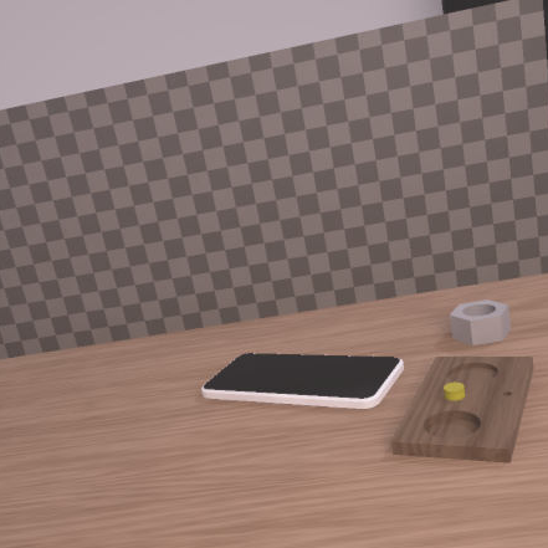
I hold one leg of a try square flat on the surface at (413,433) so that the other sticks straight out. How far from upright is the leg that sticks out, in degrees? 0
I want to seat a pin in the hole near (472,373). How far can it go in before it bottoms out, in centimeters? 0.4
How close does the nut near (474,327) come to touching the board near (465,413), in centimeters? 3.8
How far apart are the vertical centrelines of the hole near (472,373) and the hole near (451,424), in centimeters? 6.7
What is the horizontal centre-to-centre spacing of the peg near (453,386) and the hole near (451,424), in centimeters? 3.5
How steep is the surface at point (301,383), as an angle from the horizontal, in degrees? 0
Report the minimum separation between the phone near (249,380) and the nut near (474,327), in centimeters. 5.7
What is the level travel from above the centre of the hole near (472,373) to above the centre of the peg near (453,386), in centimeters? 3.3
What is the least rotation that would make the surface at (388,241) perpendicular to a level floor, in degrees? 0
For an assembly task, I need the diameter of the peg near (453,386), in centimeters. 1.2
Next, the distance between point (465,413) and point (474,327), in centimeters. 11.8
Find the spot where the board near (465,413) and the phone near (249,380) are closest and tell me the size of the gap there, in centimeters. 2.3
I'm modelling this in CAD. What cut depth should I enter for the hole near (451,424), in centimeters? 0.6
